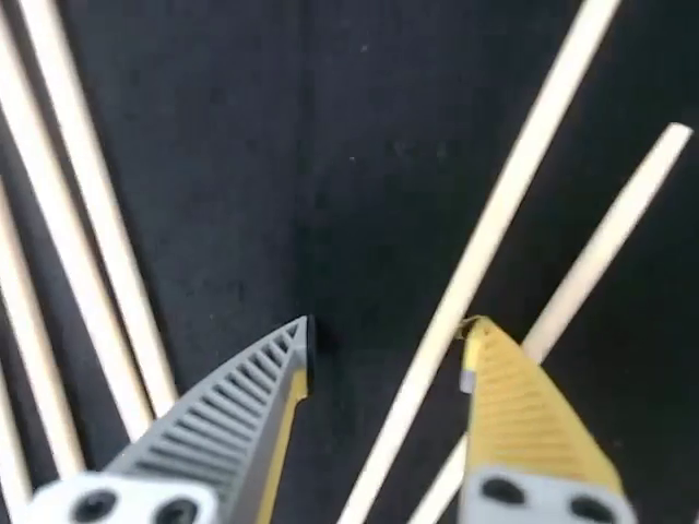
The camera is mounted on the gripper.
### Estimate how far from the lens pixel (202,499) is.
72 millimeters

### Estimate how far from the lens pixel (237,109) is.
116 millimeters

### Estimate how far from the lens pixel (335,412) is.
143 millimeters

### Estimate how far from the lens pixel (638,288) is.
123 millimeters

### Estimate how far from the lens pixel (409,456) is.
147 millimeters

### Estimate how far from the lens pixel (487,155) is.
116 millimeters

